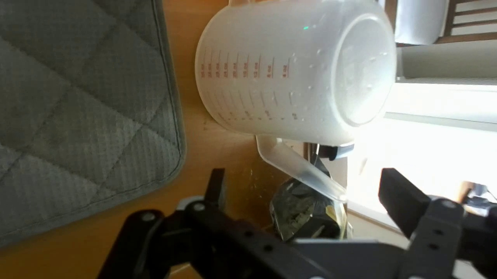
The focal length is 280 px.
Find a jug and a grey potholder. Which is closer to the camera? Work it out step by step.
Jug: pixel (296, 59), depth ≈ 17.7 cm
Grey potholder: pixel (92, 138), depth ≈ 20.2 cm
Depths: 17.7 < 20.2
Closer: jug
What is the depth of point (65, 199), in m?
0.199
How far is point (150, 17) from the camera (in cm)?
21.2
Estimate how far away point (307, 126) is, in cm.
19.8
